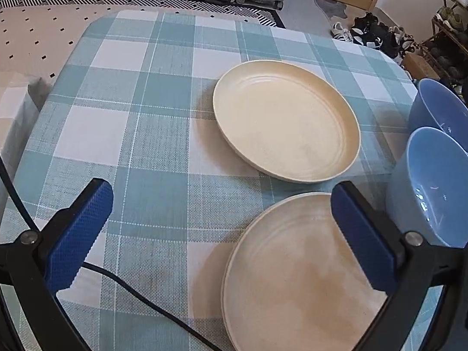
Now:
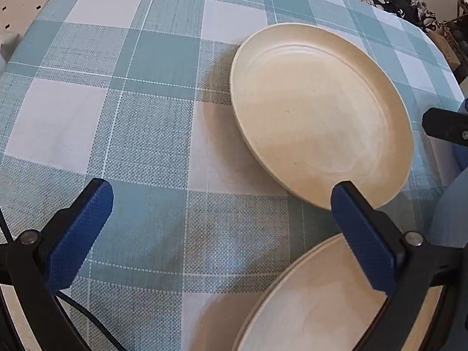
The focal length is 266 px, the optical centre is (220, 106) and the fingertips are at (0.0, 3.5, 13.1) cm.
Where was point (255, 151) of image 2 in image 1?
[235, 147]
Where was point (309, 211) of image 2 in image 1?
[276, 183]
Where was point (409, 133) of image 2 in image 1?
[358, 132]
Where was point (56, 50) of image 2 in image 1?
[87, 86]
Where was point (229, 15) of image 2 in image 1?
[211, 58]
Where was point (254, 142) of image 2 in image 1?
[233, 141]
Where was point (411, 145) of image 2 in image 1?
[358, 138]
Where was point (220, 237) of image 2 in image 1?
[213, 203]
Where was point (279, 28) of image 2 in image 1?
[249, 64]
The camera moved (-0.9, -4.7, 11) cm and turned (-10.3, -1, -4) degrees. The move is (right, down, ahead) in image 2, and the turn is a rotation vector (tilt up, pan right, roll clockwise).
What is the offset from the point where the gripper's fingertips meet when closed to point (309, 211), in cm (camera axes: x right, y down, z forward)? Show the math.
In image 1: (276, 183)
Lens distortion: large, but it mostly cancels out here
With the camera's turn undone = (276, 183) rotated by (10.3, 1, 4) degrees = (275, 137)
Shift in y = 137 − 211 = -74 px
Pixels from centre = 137 − 106 = 31 px
Depth = (focal length × move down − pixels from centre × move ahead) ÷ shift = (266 × (-4.7) − 31 × 11) ÷ (-74) = (-1250.2 − 341) ÷ (-74) = -1591.2 ÷ (-74) = 21.5 cm
Right of the camera ≈ 8.0 cm
Down from the camera ≈ 9.4 cm
From the fingertips = (right, down, depth) − fingertips = (8.0, 9.4, 21.5) − (0.0, 3.5, 13.1) = (8.0, 5.9, 8.4) cm
If I closed now, would that point be between the fingertips? no
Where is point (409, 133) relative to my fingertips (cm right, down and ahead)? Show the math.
In image 1: (358, 132)
Lens distortion: too large to triangulate
Estimated depth ≈ 26.3 cm
Right of the camera ≈ 23.1 cm
Down from the camera ≈ 3.2 cm
From the fingertips = (right, down, depth) − fingertips = (23.1, 3.2, 26.3) − (0.0, 3.5, 13.1) = (23.1, -0.3, 13.2) cm
If I closed now, would that point be between the fingertips? no
